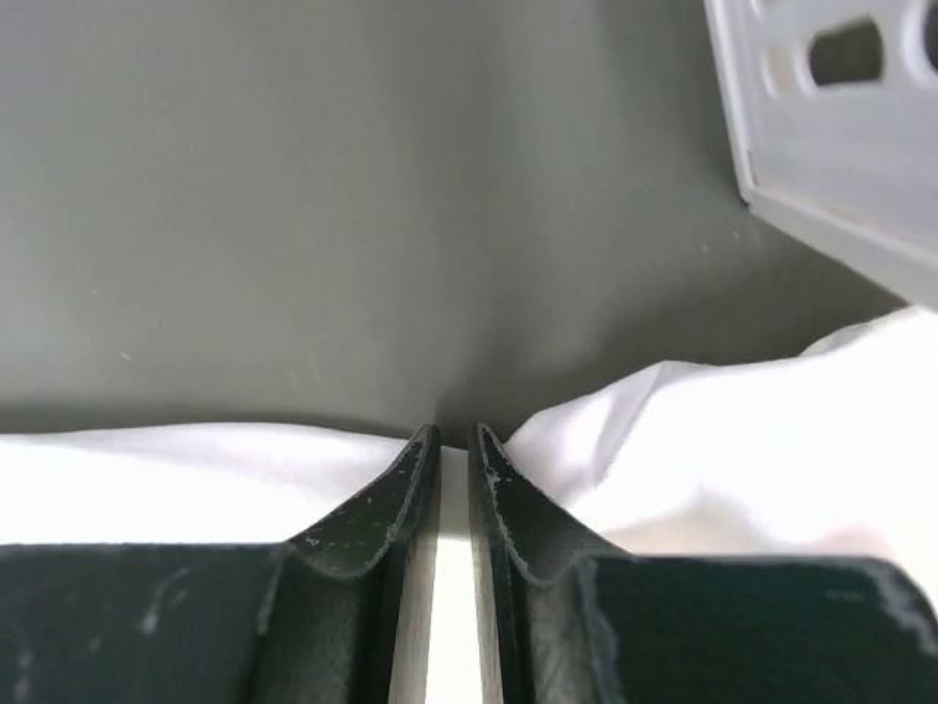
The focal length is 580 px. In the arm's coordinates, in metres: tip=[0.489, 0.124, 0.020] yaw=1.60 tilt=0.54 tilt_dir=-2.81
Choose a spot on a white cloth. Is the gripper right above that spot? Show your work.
White cloth: pixel (806, 453)
Going straight down, the gripper lands at: (454, 434)
Error right in the image ≈ 0.081 m
Error up in the image ≈ 0.008 m (measured in the arm's xy plane; from this camera angle, the point appears below the landing spot)
Image right, in the arm's axes = (cos(yaw), sin(yaw)) = (cos(1.60), sin(1.60)) = (-0.029, 1.000)
Image up, in the arm's axes = (-sin(yaw), cos(yaw)) = (-1.000, -0.029)
Move = error right * image right + error up * image up = 0.081 * (-0.029, 1.000) + 0.008 * (-1.000, -0.029) = (-0.010, 0.081) m
Goal = tip + move = (0.489, 0.124) + (-0.010, 0.081) = (0.479, 0.205) m
Distance to move = sqrt((-0.010)^2 + 0.081^2) = 0.082 m
Lined up (within 0.02 m)? 0.082 >= 0.02, so no
